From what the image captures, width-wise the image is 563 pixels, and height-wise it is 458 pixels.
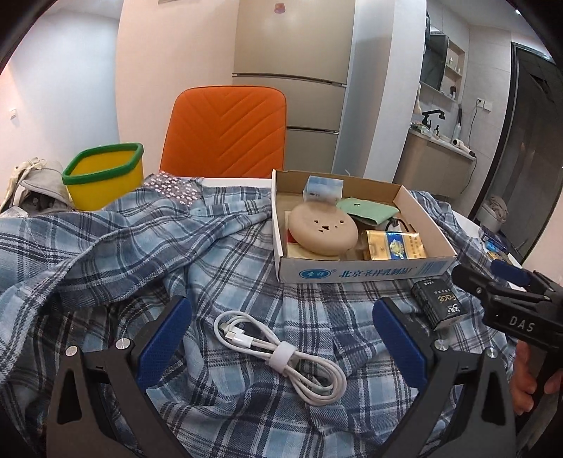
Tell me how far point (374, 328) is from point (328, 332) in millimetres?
52

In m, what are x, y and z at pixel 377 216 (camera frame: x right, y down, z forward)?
(0.128, -0.024, 0.267)

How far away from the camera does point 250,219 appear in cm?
29.0

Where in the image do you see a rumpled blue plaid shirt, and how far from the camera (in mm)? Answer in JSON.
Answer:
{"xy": [148, 247], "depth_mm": 183}

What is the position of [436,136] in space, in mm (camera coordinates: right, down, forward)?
(1197, -756, 1210)

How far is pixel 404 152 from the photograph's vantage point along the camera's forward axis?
119.7 centimetres

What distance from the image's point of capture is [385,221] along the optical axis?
0.896 feet

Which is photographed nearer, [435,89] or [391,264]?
[391,264]

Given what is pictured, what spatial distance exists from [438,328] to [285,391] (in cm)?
16.4

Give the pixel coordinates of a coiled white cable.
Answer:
(282, 352)

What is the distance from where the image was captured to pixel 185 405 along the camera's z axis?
10.1 centimetres

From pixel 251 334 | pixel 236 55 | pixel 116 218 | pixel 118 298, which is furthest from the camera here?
pixel 236 55

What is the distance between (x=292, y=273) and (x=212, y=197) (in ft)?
0.619

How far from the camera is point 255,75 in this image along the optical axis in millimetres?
734

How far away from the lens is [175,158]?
0.559 m

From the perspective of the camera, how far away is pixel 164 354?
0.071m

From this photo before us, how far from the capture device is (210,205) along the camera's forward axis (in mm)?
308

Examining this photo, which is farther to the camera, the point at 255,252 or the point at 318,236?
the point at 255,252

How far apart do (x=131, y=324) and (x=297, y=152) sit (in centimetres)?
99.8
